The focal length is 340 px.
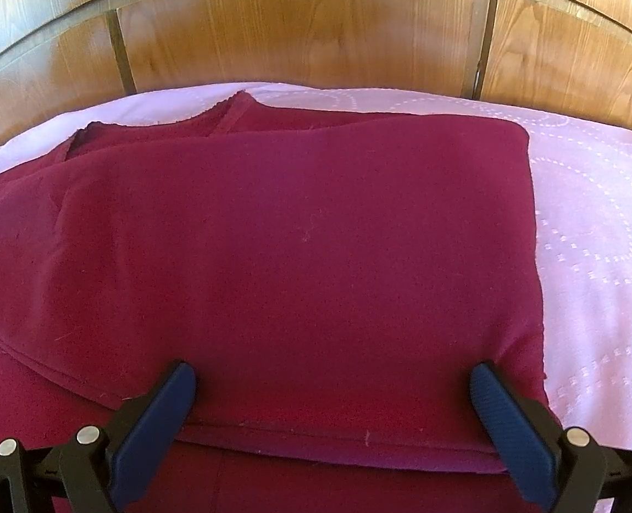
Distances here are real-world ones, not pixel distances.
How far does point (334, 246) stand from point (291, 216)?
0.020 meters

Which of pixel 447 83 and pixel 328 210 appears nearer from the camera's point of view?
pixel 328 210

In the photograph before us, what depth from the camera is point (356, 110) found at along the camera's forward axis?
252mm

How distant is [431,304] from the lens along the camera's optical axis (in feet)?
0.342

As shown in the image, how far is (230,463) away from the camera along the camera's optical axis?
88 mm

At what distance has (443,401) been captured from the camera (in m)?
0.090

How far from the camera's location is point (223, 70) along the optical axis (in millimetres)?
315

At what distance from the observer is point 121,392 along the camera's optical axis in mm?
96

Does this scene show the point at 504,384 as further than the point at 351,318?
No

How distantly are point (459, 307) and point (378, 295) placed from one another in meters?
0.027

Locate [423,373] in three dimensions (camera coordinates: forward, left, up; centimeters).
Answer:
(9.5, -3.3, -3.5)

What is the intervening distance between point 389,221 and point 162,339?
8.9cm

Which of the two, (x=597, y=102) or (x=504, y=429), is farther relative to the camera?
(x=597, y=102)

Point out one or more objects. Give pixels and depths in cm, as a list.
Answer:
- dark red garment (276, 246): 11.8 cm

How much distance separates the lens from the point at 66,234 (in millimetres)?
126

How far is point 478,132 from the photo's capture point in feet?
0.493

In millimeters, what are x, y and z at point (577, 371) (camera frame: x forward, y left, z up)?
(108, -113, -48)

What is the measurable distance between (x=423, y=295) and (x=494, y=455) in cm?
5.7
